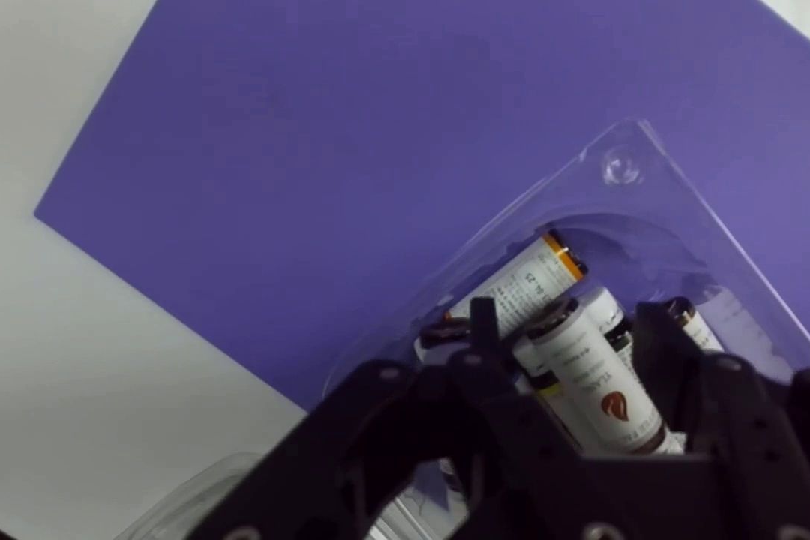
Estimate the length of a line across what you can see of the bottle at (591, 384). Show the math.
Real size ≈ 2.2 cm
Opposite edges: (572, 399), (622, 361)
Size in pixels = √((622 - 572)² + (399 - 361)²) = 63 px
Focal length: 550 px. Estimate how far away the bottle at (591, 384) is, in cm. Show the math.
Depth = focal length · real size / size in pixels = 550 · 2.2 / 63 = 19.2 cm
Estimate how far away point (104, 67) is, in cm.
24.2
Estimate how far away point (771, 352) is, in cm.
24.1
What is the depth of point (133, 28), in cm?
23.9
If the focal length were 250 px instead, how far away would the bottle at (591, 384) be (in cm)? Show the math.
Depth = focal length · real size / size in pixels = 250 · 2.2 / 63 = 8.7 cm
